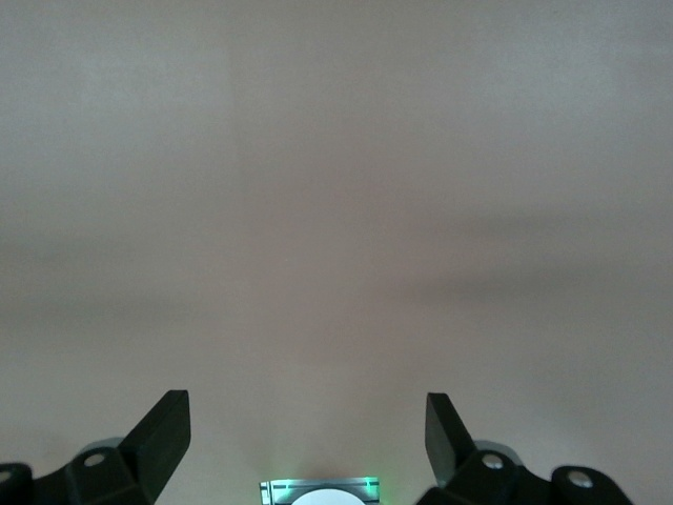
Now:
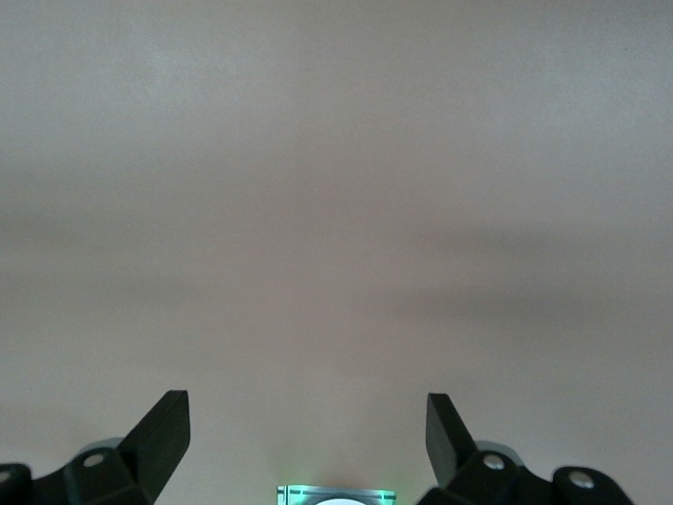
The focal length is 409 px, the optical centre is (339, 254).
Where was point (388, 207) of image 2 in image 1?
[337, 192]
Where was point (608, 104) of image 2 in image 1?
[546, 67]
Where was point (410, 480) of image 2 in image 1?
[393, 464]
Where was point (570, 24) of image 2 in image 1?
out of view
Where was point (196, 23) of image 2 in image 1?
[119, 23]
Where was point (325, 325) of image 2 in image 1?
[288, 317]
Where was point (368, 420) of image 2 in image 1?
[343, 408]
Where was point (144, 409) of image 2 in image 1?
[118, 419]
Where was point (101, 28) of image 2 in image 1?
[22, 36]
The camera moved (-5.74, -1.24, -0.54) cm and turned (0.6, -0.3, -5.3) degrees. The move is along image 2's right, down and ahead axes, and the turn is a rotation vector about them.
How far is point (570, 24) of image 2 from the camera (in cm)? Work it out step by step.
Same point in image 1: out of view, so can't triangulate
Depth ≈ 46.8 cm
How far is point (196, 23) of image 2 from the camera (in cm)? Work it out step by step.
Same point in image 1: (119, 23)
Lens distortion: small
With the camera's turn undone = (119, 23) rotated by (-0.6, 0.3, 5.3) degrees = (145, 10)
Disparity in x = 145 - 196 = -51 px
Pixels from centre = 145 - 339 = -194 px
Depth = (focal length × move right - pixels from centre × move ahead) / disparity = (409 × (-5.74) - (-194) × (-0.54)) / (-51) = (-2347.66 - 104.76) / (-51) = -2452.42 / (-51) = 48.1 cm
